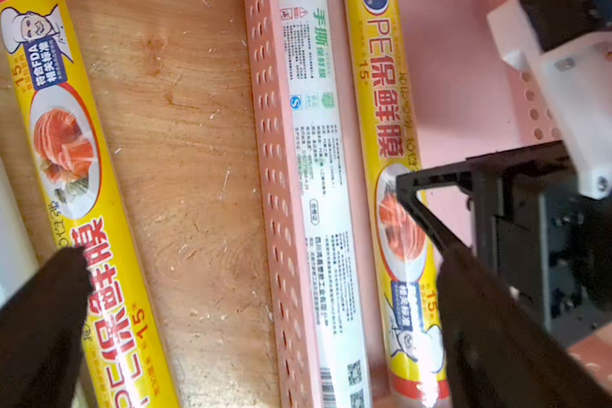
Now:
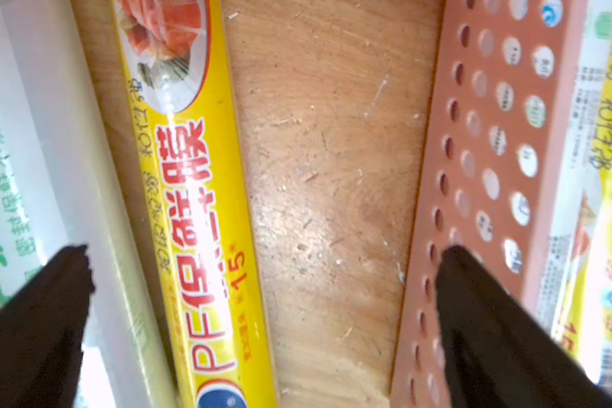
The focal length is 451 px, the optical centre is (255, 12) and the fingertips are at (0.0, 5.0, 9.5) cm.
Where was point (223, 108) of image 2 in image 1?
[115, 208]
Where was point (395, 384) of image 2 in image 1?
out of view
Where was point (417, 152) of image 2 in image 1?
[260, 216]
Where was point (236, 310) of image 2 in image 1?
[143, 354]
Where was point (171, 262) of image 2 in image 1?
[91, 330]
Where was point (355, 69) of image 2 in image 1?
[207, 167]
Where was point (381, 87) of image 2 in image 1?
[226, 176]
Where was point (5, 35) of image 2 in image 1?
out of view
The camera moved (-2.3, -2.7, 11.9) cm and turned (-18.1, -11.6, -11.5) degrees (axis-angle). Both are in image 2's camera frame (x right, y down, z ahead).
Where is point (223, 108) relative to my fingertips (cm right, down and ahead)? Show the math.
Same point in image 1: (115, 208)
Lens distortion: small, but non-square pixels can throw off triangulation
Depth by eye: about 16.4 cm
Right of the camera: about -1.2 cm
Down from the camera: about 3.3 cm
Offset = (right, down, depth) - fingertips = (-1.2, 3.3, 16.4) - (0.0, 5.0, 9.5) = (-1.2, -1.7, 6.9) cm
Between the fingers? no
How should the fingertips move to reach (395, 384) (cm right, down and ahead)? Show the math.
Same point in image 1: out of view, so can't triangulate
Depth by eye: about 21.3 cm
Right of the camera: about 6.6 cm
Down from the camera: about 16.5 cm
Offset = (right, down, depth) - fingertips = (6.6, 16.5, 21.3) - (0.0, 5.0, 9.5) = (6.6, 11.5, 11.8) cm
Between the fingers? no
